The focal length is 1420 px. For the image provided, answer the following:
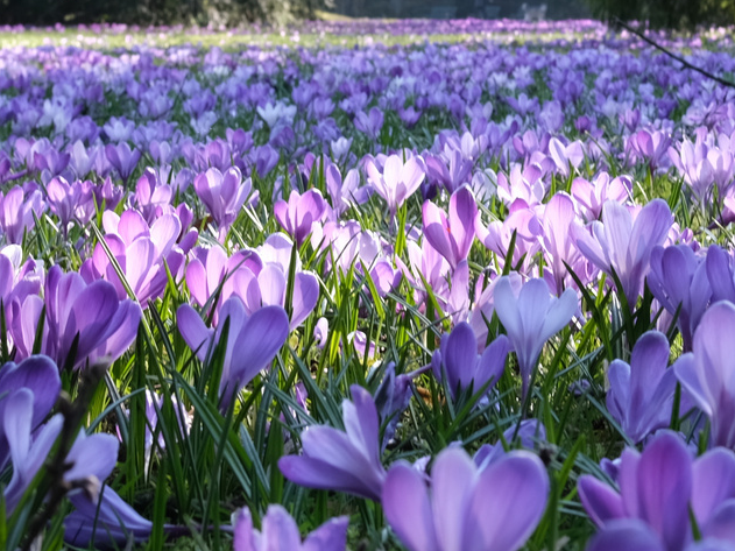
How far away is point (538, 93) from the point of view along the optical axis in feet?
20.9

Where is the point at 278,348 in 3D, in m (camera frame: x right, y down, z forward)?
(-0.08, 0.07, 1.44)

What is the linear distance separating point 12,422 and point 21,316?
50cm

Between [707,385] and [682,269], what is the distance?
43 cm

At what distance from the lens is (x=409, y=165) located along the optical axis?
102 inches

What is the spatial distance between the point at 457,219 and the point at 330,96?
4.18 meters

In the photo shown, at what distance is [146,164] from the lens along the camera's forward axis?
3.81 m

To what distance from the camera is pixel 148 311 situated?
1712mm

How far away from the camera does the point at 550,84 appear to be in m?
6.81

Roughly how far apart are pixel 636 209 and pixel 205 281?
534 mm

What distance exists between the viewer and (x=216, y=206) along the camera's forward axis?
2.49m

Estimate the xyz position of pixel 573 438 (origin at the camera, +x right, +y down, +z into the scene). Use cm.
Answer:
(23, 18, 155)

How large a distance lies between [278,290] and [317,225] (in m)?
0.79

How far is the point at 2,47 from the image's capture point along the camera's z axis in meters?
12.5

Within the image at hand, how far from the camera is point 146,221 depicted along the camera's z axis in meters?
2.14

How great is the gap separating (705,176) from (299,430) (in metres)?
1.46

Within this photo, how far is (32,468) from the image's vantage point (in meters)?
1.08

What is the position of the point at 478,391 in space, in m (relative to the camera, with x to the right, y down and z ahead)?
(0.11, 0.11, 1.41)
